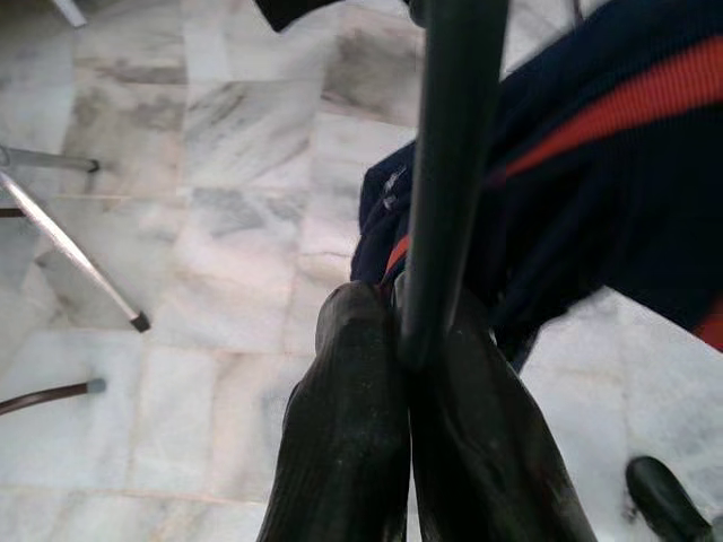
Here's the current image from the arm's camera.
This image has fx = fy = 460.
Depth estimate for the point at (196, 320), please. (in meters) 0.842
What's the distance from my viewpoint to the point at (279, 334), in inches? 32.2
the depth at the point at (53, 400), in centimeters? 81.2
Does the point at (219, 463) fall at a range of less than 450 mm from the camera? No
